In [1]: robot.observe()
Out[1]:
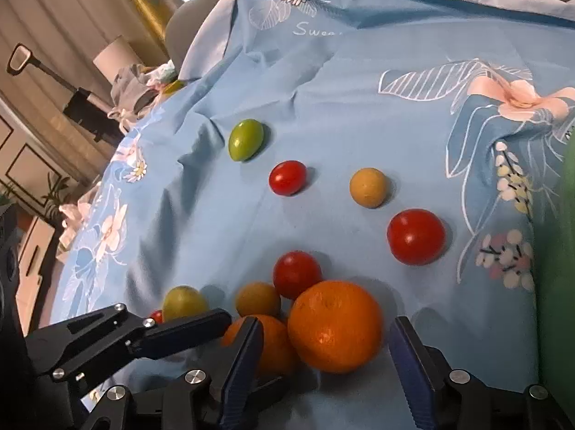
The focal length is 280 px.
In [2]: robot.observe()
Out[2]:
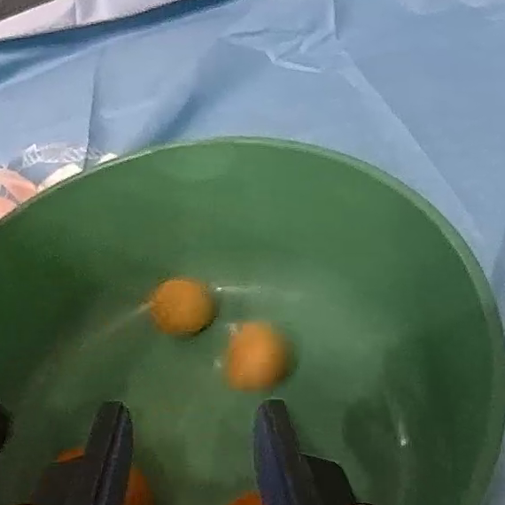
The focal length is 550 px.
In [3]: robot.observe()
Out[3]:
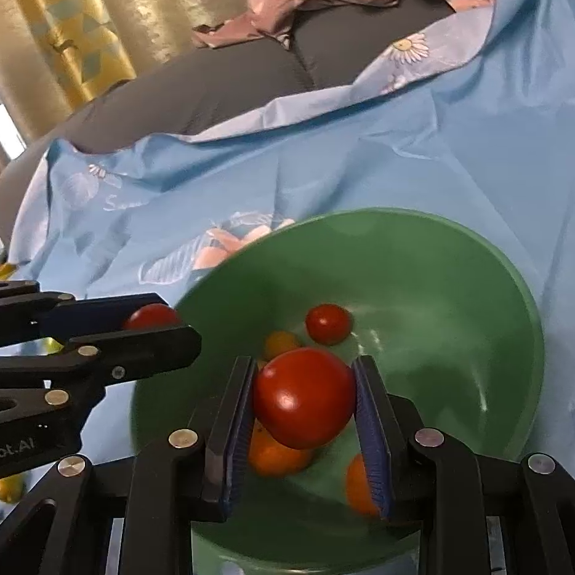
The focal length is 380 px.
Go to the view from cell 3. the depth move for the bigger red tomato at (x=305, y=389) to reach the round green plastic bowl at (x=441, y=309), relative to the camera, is farther
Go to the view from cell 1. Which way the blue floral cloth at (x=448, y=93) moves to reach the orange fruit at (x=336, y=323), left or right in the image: left.
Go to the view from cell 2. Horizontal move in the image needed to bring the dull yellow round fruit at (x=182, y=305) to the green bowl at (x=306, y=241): right.
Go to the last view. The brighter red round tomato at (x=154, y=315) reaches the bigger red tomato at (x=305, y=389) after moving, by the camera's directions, 2.5 in to the right, 0.6 in down and 1.9 in back.
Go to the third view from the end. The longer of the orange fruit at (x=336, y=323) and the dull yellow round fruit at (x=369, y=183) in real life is the orange fruit.
